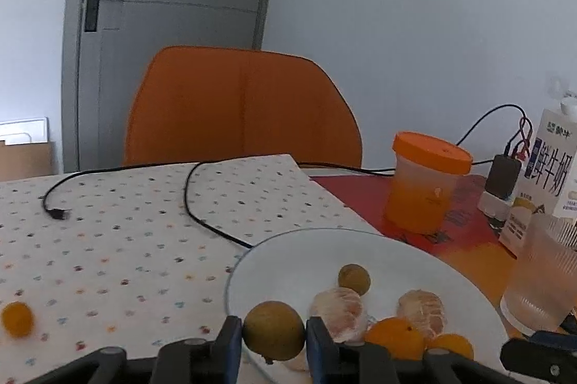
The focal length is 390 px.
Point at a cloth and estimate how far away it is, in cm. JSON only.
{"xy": [82, 268], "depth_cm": 29.3}
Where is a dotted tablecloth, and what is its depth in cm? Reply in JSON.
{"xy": [22, 241], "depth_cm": 30.7}
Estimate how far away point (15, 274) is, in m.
0.267
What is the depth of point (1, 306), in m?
0.235
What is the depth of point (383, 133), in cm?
110.5
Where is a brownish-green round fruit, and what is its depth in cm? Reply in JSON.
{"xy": [273, 329], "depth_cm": 14.0}
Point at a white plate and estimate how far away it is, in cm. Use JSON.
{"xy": [259, 261], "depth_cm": 28.8}
